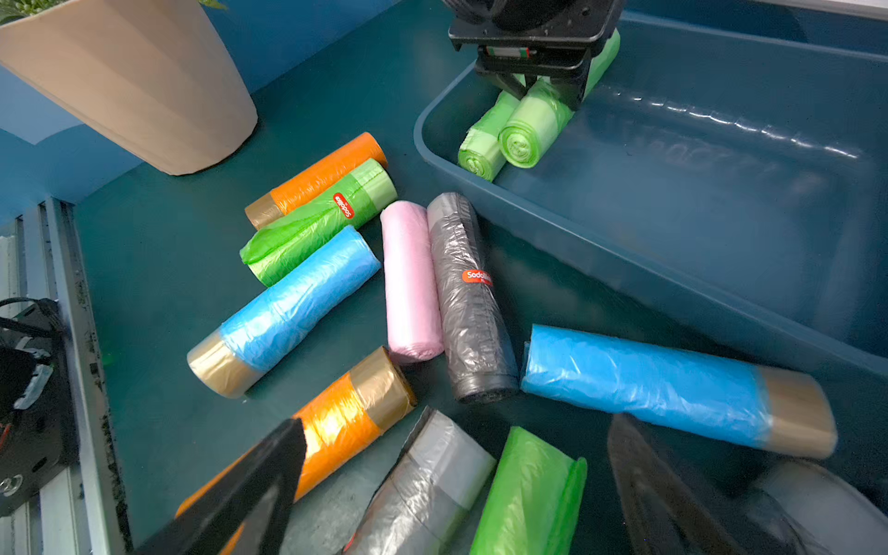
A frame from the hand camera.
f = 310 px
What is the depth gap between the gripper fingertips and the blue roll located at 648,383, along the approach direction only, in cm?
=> About 7.1 centimeters
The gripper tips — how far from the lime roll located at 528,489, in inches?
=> About 3.9 inches
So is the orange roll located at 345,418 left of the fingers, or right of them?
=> Left
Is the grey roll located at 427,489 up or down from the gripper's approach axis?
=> Down
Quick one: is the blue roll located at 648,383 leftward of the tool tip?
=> No
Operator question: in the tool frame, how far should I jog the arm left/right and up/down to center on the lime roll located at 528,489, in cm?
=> 4.0 centimeters right, then 8.4 centimeters down
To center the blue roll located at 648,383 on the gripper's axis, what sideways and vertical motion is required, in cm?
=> 11.3 centimeters right, then 4.9 centimeters down
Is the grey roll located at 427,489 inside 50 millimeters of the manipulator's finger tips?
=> No
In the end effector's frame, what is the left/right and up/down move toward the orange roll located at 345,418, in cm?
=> 6.8 centimeters left, then 8.3 centimeters down
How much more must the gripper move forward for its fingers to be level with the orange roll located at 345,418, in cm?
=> About 7.5 centimeters
